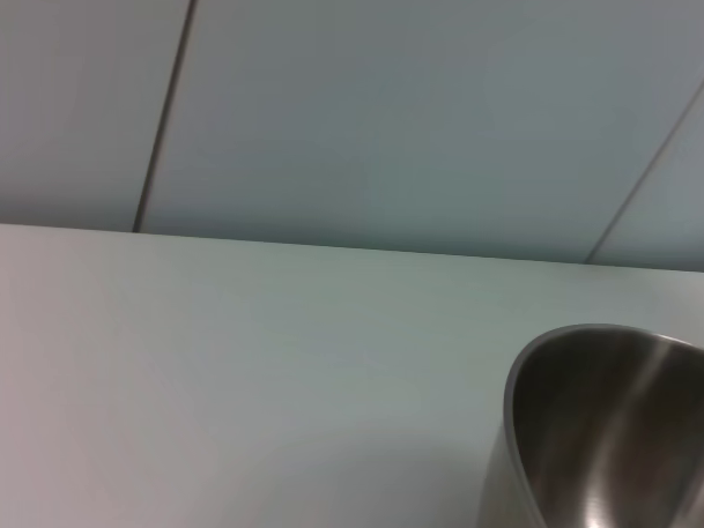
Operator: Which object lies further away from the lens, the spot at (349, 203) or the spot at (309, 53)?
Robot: The spot at (349, 203).
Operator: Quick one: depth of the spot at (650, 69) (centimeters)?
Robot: 49.7 cm.
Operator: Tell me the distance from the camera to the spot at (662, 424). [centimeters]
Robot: 29.8 cm.
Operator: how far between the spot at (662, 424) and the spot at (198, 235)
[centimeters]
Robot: 27.2 cm.
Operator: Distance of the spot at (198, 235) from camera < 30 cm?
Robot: No.
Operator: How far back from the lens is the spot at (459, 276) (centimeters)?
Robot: 49.0 cm.
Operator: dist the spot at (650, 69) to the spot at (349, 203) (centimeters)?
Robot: 23.4 cm.
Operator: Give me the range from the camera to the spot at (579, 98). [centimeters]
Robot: 48.3 cm.
